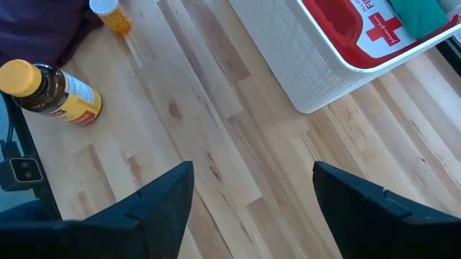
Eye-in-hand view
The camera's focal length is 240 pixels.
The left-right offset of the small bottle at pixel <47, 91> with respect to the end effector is 10.7 in to the left.
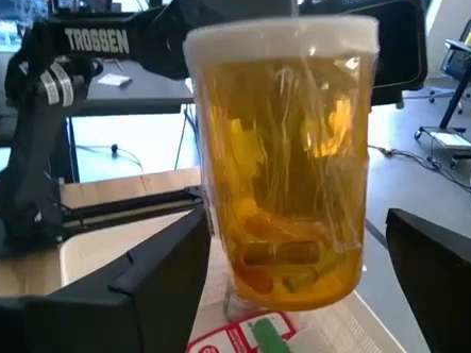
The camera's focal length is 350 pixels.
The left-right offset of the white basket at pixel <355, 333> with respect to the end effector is 3.7 in to the right.
